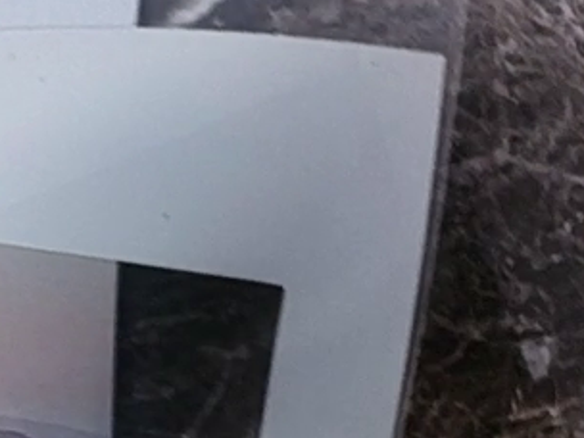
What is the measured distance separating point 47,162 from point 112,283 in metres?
0.032

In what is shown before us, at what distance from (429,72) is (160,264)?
6.6 centimetres

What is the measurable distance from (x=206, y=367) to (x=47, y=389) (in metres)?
0.036

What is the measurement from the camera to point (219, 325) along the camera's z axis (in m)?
0.126

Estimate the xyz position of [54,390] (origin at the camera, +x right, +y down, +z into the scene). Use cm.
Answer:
(-5.0, 3.5, 12.9)

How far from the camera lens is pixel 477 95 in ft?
0.418

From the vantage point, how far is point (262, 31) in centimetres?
13.6

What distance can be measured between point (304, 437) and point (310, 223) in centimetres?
4.1

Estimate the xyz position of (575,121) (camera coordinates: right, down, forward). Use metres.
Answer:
(0.057, -0.020, 0.124)

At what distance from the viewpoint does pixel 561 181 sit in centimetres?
12.2

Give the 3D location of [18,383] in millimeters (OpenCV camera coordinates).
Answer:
(-59, 34, 130)

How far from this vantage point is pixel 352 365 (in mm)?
122

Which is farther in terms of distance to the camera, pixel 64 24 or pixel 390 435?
pixel 64 24

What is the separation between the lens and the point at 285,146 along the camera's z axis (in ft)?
0.428

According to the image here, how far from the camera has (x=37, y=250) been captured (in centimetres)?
13.4

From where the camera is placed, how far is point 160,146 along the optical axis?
0.440 feet

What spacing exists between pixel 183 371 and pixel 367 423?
3.7cm

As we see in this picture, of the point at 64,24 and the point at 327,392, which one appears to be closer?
the point at 327,392

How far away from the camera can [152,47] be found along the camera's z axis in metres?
0.138

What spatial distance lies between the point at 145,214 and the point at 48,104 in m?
0.036
